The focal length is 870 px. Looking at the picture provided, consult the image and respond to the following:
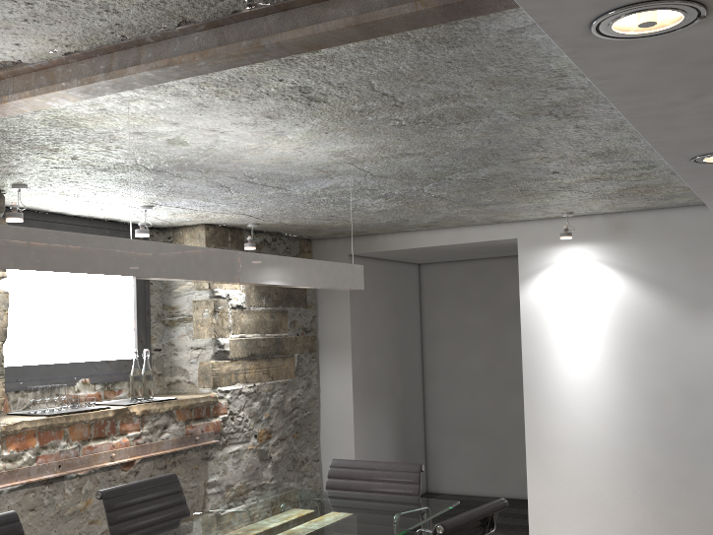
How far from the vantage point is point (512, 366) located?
7367 millimetres

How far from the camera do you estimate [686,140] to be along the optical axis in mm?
2822

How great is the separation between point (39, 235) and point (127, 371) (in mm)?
3132

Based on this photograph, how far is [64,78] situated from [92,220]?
3002 millimetres

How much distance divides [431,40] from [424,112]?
2.35 ft

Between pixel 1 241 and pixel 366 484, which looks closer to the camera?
pixel 1 241

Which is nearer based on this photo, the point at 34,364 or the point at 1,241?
the point at 1,241

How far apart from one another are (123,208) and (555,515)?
342 cm

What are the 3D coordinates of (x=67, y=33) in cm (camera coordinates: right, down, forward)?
(-66, -54, 199)

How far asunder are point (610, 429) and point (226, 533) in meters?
3.25

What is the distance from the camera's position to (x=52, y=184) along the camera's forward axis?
3.93 metres

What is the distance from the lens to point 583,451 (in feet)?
18.8

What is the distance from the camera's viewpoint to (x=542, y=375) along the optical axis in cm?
588

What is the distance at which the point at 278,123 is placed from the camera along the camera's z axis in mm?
2947

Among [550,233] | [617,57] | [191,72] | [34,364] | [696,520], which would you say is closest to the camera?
[617,57]

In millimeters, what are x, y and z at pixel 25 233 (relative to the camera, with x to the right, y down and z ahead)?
(-854, -89, 2214)

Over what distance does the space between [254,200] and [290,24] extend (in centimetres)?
277

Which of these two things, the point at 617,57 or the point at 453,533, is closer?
the point at 617,57

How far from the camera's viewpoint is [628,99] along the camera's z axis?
2.27 metres

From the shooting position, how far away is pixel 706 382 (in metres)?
5.42

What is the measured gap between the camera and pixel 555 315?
19.2ft

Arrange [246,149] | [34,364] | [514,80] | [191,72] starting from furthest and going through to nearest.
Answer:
[34,364] → [246,149] → [514,80] → [191,72]

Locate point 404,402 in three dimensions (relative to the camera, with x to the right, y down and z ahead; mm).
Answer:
(399, 1134, 7332)
